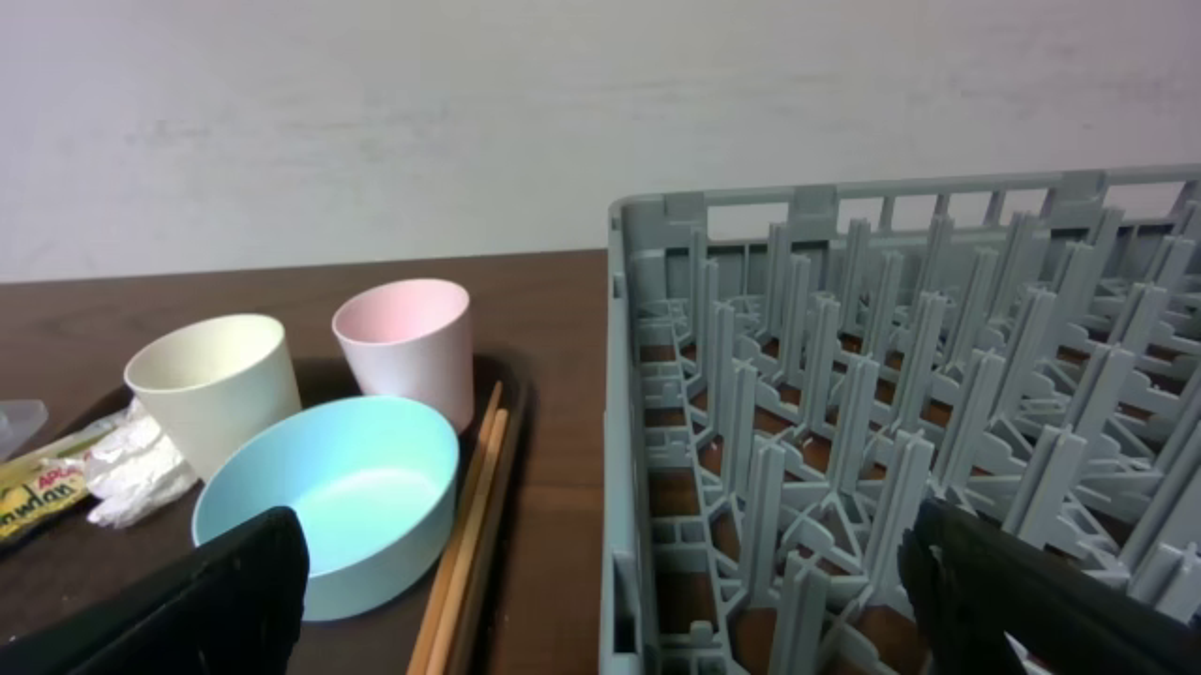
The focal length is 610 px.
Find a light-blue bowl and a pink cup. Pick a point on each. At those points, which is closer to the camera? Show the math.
Light-blue bowl: pixel (351, 462), depth ≈ 33.5 cm
Pink cup: pixel (385, 319), depth ≈ 37.0 cm
Depths: 33.5 < 37.0
Answer: light-blue bowl
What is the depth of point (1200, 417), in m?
0.256
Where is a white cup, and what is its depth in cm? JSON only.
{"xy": [211, 409], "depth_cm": 30.1}
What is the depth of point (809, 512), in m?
0.291
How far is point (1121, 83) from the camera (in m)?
0.533
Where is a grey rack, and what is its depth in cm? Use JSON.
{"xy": [860, 368], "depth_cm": 26.9}
